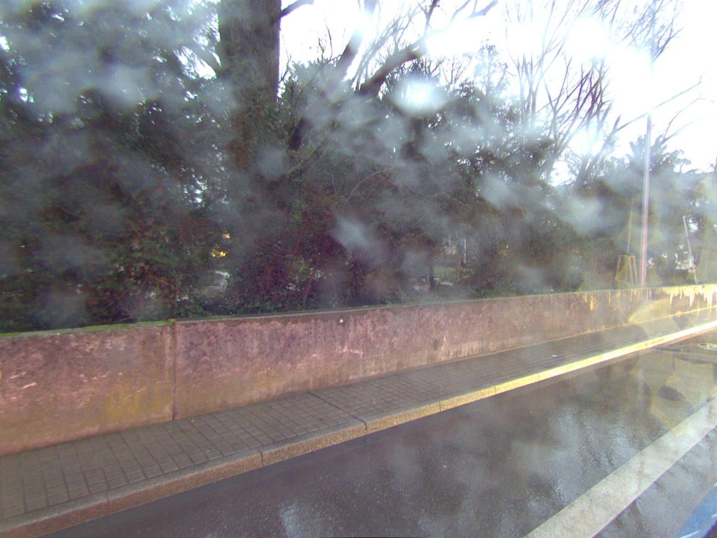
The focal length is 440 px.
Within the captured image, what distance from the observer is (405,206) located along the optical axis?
284 inches

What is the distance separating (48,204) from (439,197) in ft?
20.6

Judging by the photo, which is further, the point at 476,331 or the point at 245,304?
the point at 476,331

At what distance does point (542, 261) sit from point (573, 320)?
213 cm

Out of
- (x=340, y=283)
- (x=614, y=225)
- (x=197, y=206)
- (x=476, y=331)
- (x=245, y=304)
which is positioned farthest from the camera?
(x=614, y=225)

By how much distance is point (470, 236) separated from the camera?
378 inches

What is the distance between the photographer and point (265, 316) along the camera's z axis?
6.21 metres

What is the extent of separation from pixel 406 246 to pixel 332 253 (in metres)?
1.31

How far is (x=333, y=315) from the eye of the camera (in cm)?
702

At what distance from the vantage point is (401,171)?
29.6ft

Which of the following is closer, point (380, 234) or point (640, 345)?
point (380, 234)

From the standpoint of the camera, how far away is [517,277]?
385 inches

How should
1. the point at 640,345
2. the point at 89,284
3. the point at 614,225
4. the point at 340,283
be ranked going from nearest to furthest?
the point at 89,284 < the point at 340,283 < the point at 640,345 < the point at 614,225

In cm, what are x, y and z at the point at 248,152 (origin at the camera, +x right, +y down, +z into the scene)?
(-147, -151, 600)

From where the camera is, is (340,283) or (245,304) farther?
(340,283)

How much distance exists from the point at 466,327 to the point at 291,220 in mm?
2949

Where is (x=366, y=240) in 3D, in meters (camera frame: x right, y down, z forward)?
(0.13, -0.43, 6.88)

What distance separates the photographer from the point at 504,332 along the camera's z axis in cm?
698

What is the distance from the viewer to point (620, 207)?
797 inches

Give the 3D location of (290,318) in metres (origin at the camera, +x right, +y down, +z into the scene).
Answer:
(-1.03, 0.73, 6.85)

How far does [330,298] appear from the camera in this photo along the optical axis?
713 centimetres

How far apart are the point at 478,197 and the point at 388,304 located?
306 cm

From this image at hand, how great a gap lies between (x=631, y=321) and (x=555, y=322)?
364 centimetres
